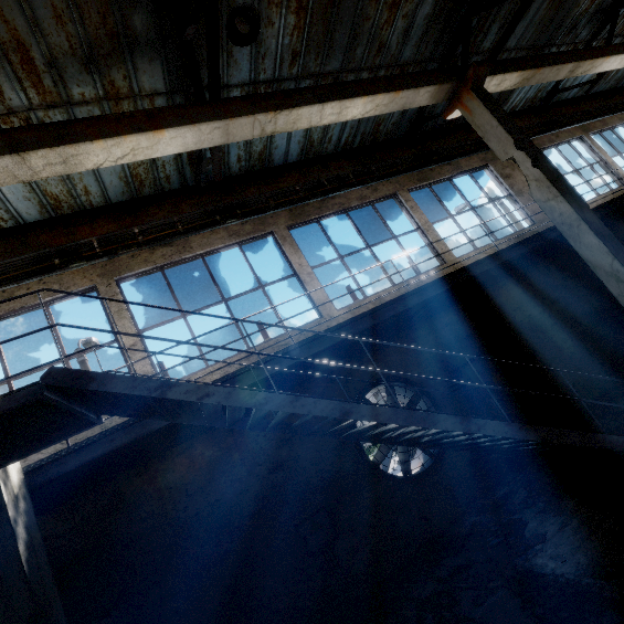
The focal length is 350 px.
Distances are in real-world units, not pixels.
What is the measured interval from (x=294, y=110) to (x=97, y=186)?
15.0ft

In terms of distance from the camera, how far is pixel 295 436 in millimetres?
6923

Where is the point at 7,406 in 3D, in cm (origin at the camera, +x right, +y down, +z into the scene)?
(-199, 63, 233)

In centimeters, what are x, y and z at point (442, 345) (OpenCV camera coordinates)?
(321, 84, 858)

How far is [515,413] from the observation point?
7.61 metres

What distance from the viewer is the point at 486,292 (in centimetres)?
962

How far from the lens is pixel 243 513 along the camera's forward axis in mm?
6168

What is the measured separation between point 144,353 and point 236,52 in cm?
603

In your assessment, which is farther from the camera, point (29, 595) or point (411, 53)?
point (411, 53)

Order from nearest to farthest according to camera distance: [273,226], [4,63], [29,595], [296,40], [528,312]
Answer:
1. [29,595]
2. [4,63]
3. [296,40]
4. [273,226]
5. [528,312]

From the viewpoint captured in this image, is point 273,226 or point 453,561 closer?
point 453,561

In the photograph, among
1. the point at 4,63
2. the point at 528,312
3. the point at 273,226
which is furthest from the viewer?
the point at 528,312

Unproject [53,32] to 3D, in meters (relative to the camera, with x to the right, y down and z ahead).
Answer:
(-3.76, -4.05, 5.43)

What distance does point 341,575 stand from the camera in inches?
238

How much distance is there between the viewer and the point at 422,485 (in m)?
7.03

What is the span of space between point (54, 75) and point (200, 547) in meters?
8.00

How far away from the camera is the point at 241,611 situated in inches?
219

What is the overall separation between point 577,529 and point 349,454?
12.2 feet

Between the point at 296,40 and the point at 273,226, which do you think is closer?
the point at 296,40

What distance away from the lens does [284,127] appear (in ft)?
21.8

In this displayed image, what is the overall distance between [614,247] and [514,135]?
305 centimetres

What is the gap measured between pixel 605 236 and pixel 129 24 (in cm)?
910

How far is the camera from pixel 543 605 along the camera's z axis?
370cm
